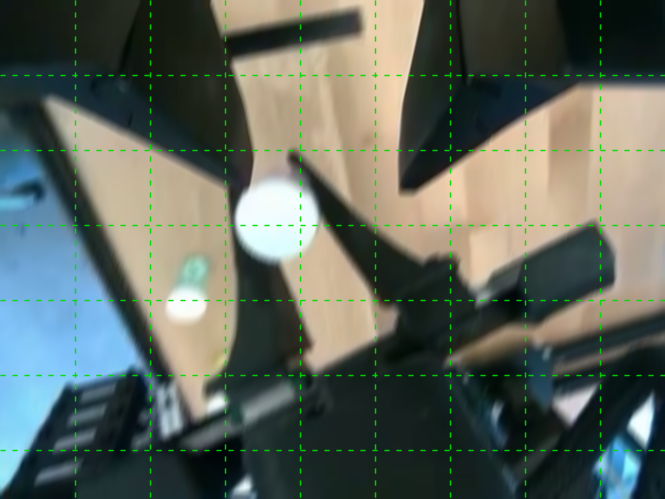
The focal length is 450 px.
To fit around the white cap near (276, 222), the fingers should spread 2.8 cm.
